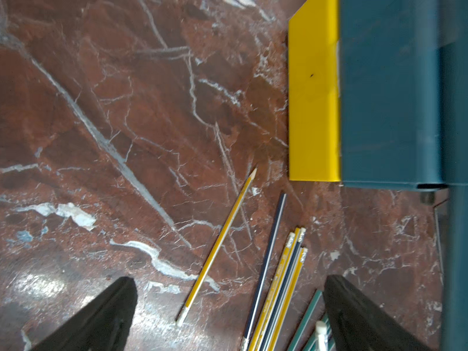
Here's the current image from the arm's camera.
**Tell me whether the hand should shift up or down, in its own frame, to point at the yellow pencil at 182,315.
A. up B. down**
B

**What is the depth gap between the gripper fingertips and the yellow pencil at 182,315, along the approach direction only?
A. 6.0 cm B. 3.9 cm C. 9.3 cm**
A

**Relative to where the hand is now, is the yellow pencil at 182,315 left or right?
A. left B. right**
A

